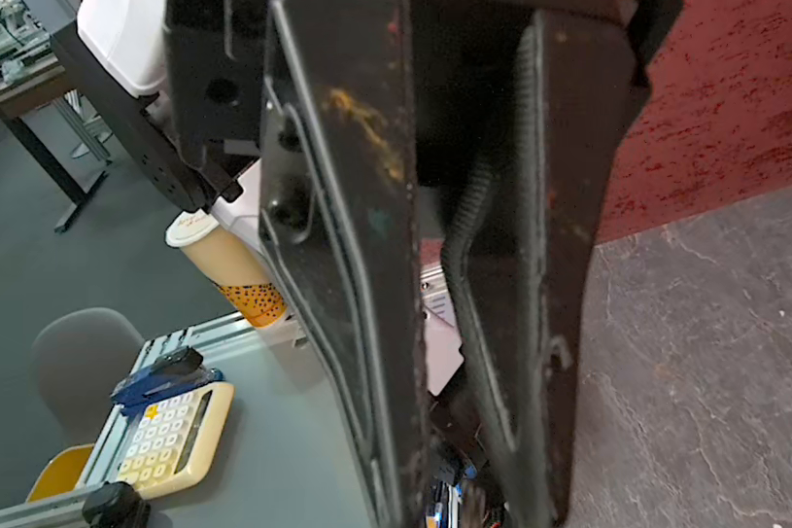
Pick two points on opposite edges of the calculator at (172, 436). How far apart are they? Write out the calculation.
Actual size ≈ 11.8 cm
Opposite edges: (153, 496), (187, 392)
Size in pixels = √((187 − 153)² + (496 − 392)²) = 109 px
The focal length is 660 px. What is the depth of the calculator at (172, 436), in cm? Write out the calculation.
Distance from the camera = focal length × actual size ÷ size in pixels = 660 × 11.8 ÷ 109 = 71.4 cm
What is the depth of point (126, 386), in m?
0.84
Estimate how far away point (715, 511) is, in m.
0.49
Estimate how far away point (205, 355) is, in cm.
88.6
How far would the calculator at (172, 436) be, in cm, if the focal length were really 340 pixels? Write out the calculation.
Distance from the camera = focal length × actual size ÷ size in pixels = 340 × 11.8 ÷ 109 = 36.8 cm
